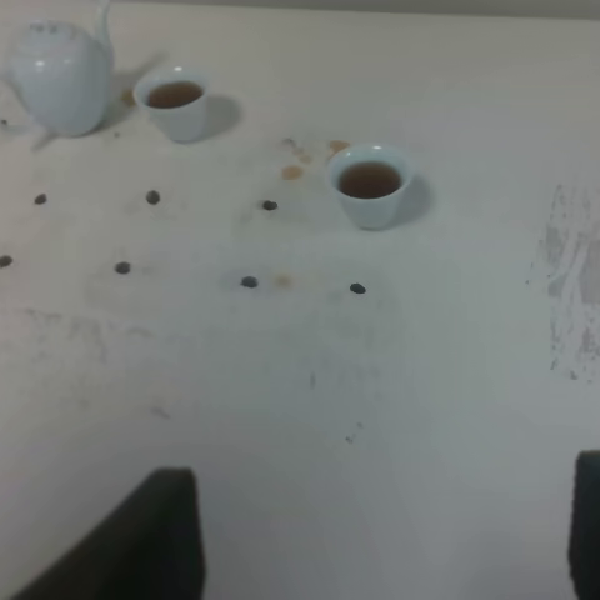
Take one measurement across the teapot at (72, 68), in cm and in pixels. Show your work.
Physical size ≈ 8.0 cm
Endpoints: (3, 68), (111, 68)
Size in pixels = 111 − 3 = 108 px
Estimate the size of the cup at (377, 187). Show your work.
Physical size ≈ 5.6 cm
Endpoints: (353, 145), (394, 215)
Size in pixels = √((394 − 353)² + (215 − 145)²) = 81 px
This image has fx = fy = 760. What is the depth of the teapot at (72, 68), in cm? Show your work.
Distance = focal length × physical size / size in pixels = 760 × 8.0 / 108 = 56.3 cm
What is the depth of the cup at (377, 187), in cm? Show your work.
Distance = focal length × physical size / size in pixels = 760 × 5.6 / 81 = 52.5 cm
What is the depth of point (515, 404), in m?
0.426
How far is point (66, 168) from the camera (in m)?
0.600
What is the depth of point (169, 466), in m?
0.417
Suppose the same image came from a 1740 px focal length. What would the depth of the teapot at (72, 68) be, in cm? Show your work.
Distance = focal length × physical size / size in pixels = 1740 × 8.0 / 108 = 128.9 cm
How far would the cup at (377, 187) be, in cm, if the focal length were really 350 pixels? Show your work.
Distance = focal length × physical size / size in pixels = 350 × 5.6 / 81 = 24.2 cm
